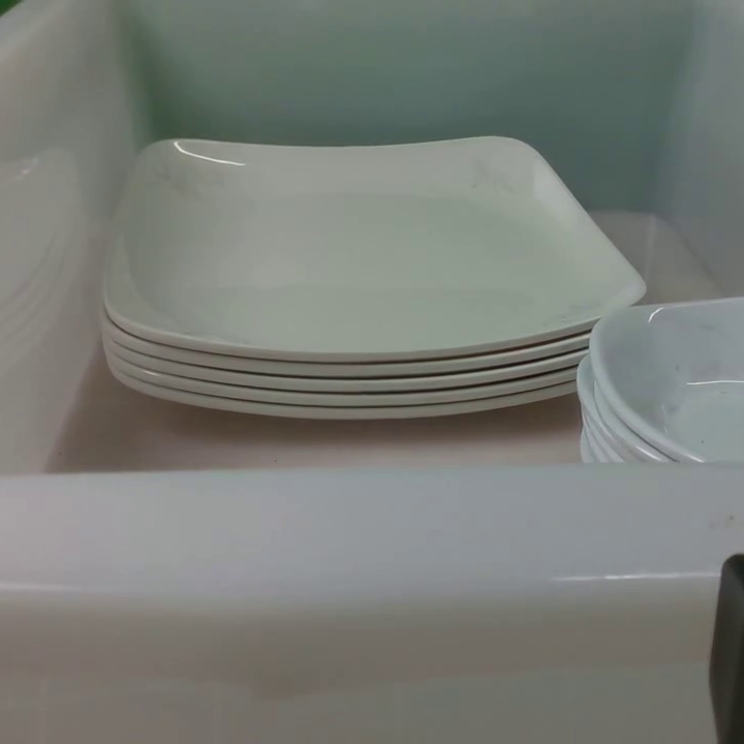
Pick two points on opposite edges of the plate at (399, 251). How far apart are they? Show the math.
Physical span ≈ 22.2 cm
Opposite edges: (110, 252), (616, 248)
Apparent span = √((616 − 110)² + (252 − 248)²) = 506 px
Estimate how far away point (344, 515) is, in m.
0.13
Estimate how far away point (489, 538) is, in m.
0.12
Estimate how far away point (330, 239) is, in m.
0.47
